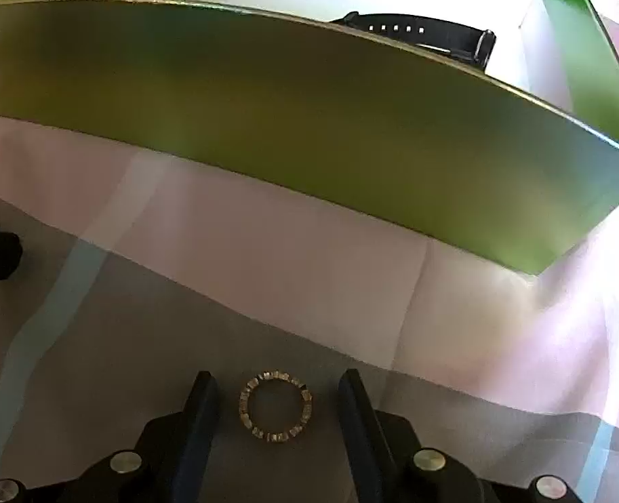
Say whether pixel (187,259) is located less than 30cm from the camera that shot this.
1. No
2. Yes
2
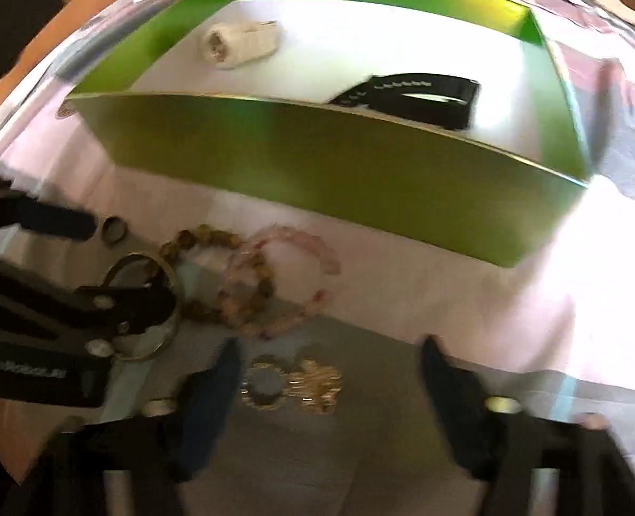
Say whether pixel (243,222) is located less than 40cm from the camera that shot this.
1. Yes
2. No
1
